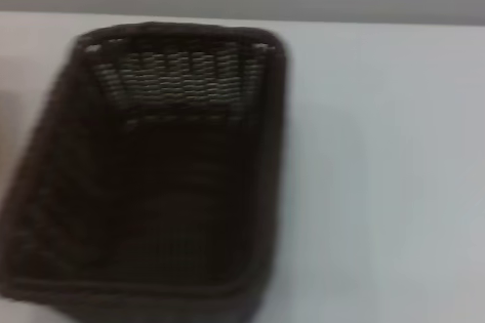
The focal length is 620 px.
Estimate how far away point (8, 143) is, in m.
0.604
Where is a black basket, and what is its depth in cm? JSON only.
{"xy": [146, 177], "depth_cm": 57.6}
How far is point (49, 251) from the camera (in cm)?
46.0
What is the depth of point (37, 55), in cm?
67.7
